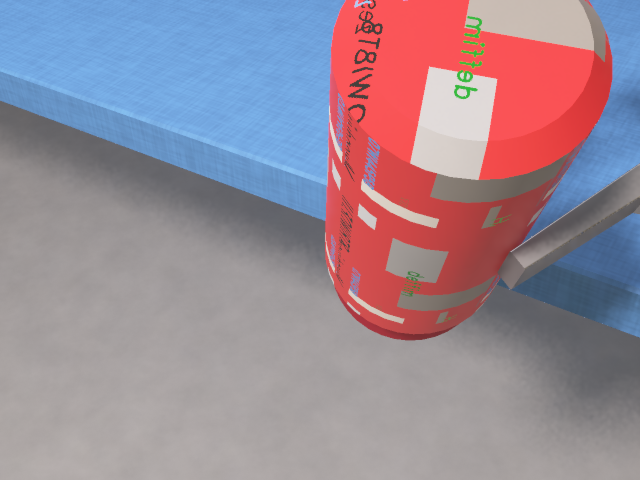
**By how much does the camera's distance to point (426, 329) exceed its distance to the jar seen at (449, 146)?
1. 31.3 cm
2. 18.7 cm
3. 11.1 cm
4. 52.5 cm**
3

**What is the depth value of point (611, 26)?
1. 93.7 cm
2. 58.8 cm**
2

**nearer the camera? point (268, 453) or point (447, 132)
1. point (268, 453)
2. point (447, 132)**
2

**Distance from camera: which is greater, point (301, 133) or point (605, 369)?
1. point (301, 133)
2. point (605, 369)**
2

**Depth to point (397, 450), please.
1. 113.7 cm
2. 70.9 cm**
1

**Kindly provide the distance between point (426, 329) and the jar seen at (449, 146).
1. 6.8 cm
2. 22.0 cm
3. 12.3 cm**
3

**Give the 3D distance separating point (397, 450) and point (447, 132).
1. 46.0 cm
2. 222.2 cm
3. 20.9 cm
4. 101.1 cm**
4

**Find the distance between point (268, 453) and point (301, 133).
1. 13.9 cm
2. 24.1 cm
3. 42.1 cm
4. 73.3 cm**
4

